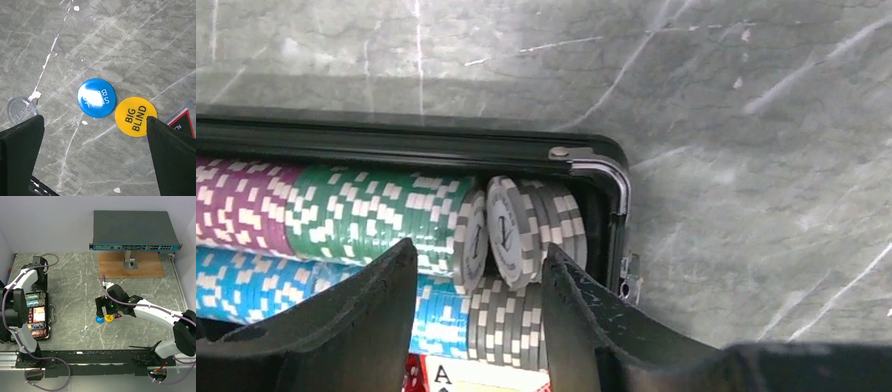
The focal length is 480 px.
<question>The open black briefcase seen at (x=365, y=136) — how far ahead of the fingertips along the approach axis, in meters? A rough figure will do. Use a full sentence.</question>
<answer>Depth-wise, along the approach, the open black briefcase seen at (x=365, y=136) lies in front of the fingers by 0.05 metres.</answer>
<question>Relative to the gripper, how far over to the left or right is the open black briefcase seen at (x=365, y=136), in meters? A rough figure will do. Use a full sentence.</question>
<answer>Laterally, the open black briefcase seen at (x=365, y=136) lies away from the gripper tips by 0.05 metres left.</answer>
